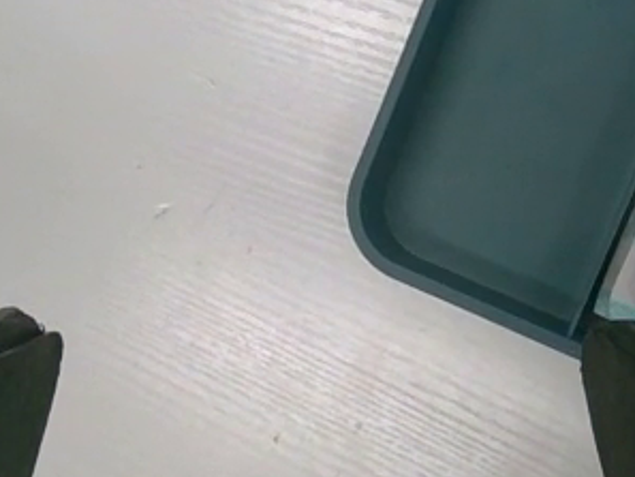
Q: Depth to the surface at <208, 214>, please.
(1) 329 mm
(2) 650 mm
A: (1) 329 mm
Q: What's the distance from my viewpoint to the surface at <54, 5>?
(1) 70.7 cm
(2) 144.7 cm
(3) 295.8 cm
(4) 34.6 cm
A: (4) 34.6 cm
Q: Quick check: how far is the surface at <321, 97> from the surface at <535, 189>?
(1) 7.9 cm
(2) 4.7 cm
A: (1) 7.9 cm
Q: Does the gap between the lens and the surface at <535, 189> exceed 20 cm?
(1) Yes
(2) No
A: (1) Yes
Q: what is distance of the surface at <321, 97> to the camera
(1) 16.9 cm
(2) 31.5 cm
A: (2) 31.5 cm
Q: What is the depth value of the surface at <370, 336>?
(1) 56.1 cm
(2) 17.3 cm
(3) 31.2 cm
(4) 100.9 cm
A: (3) 31.2 cm
